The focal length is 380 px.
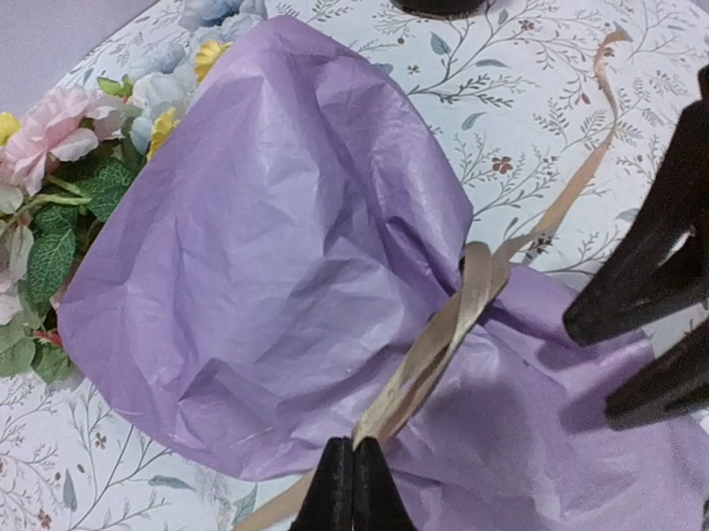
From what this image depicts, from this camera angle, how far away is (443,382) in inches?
4.78

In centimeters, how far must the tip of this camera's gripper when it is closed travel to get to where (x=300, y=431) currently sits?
3.1

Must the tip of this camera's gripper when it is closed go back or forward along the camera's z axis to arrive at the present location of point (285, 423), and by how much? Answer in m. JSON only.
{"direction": "forward", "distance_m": 0.021}

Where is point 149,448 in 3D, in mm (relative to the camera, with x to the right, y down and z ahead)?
(-124, 115, 189)

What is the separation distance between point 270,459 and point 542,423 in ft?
0.328

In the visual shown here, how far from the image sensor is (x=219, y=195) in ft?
0.338

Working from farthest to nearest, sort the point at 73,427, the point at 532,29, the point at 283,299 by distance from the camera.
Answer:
the point at 532,29
the point at 73,427
the point at 283,299

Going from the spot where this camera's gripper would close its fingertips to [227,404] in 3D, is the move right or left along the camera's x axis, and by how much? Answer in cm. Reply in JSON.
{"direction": "left", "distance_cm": 4.2}

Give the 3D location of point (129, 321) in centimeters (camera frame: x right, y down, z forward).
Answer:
(-8.2, 2.2, 12.1)

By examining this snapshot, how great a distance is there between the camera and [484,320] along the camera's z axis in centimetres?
14.0

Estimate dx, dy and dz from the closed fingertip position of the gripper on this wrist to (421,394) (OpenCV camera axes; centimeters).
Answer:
(2.2, -0.9, 2.0)

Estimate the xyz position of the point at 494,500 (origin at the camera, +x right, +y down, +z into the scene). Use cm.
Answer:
(4.8, 8.1, 10.4)

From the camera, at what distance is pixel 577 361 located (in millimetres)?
123

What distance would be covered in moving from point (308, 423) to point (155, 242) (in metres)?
0.079

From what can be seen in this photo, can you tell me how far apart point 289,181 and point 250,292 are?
3.2 cm

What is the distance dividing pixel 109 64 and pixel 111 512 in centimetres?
43.8

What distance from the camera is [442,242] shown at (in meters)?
0.134

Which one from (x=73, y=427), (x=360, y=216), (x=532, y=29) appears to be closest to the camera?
(x=360, y=216)

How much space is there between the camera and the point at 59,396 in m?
0.208

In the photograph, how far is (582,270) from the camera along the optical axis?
190 mm

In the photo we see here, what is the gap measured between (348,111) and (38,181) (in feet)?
0.494

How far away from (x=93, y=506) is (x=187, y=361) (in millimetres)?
195

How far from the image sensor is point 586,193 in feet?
0.670

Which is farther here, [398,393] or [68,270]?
[68,270]

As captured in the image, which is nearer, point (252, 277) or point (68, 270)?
point (252, 277)

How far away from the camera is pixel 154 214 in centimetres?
11.2

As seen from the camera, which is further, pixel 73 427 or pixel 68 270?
pixel 73 427
